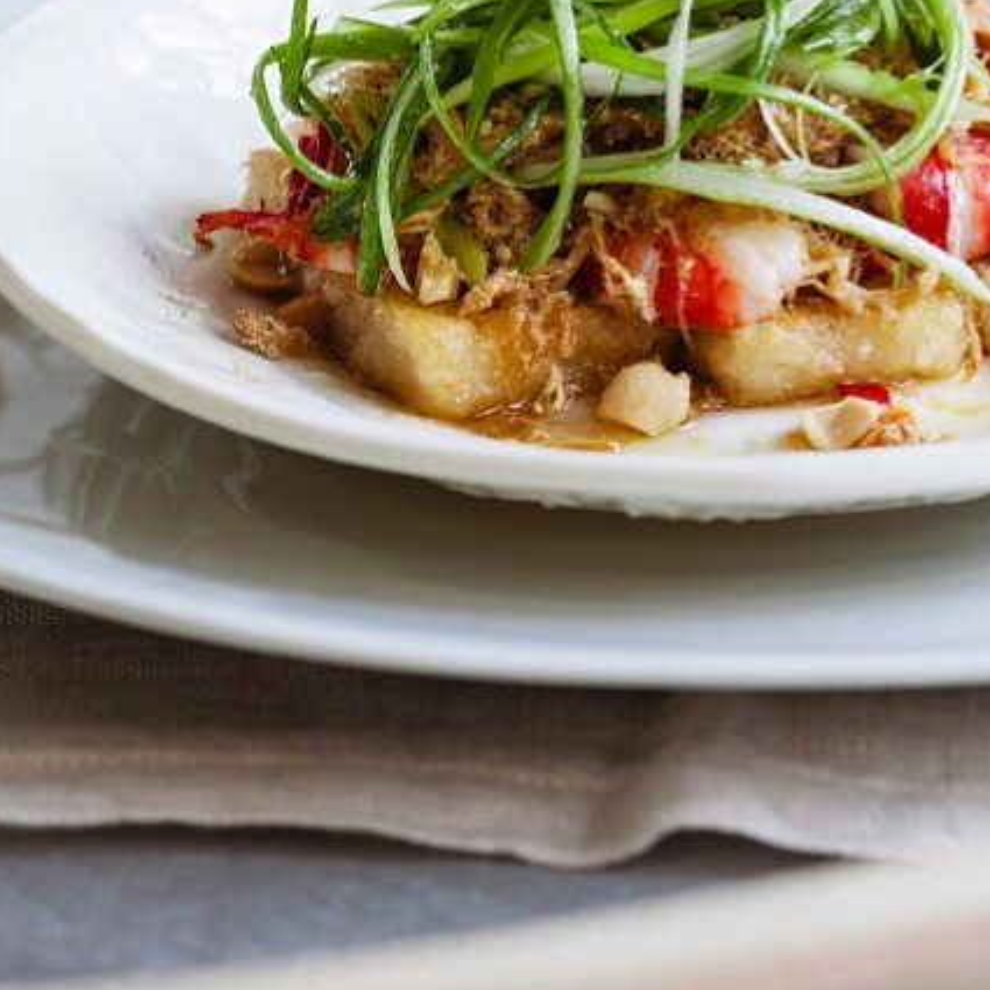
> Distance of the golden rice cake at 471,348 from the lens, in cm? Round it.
71 centimetres
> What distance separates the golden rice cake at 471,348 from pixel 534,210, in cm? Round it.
3 centimetres
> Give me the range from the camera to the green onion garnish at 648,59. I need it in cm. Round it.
73 centimetres
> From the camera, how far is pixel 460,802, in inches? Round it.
25 inches
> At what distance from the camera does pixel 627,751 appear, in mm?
656 millimetres
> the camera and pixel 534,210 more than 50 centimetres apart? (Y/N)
Y
